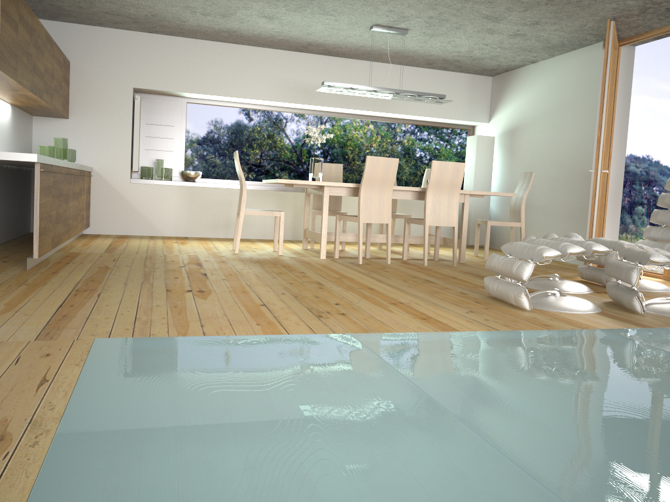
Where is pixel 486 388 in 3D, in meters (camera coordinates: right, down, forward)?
(0.53, 0.54, 2.03)

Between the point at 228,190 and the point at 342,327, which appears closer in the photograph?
the point at 342,327

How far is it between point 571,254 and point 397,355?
166 cm

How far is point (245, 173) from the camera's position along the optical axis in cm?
787

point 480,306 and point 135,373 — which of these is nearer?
point 135,373

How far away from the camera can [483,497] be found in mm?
1279

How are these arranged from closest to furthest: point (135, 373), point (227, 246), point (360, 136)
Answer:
point (135, 373) → point (227, 246) → point (360, 136)

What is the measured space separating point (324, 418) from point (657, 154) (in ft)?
67.9

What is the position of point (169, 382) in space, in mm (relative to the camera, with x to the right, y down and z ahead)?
(-545, 490, 1912)

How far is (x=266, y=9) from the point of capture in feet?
19.1

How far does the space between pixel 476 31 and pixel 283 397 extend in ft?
17.6

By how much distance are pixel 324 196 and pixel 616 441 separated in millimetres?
4226

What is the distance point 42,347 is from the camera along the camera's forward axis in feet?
7.29

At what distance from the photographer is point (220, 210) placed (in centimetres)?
739

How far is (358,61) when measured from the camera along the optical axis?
7.75m

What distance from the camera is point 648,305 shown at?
379cm

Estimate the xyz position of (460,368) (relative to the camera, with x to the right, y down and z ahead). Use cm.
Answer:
(48, 52, 224)

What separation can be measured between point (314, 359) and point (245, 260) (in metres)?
3.09

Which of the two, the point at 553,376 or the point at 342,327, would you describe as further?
the point at 342,327

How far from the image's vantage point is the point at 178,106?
24.6 ft

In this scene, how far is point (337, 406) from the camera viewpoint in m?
1.78

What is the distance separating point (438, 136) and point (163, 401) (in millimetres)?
7469

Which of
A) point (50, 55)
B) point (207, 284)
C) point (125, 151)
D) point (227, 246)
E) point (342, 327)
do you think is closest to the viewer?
point (342, 327)
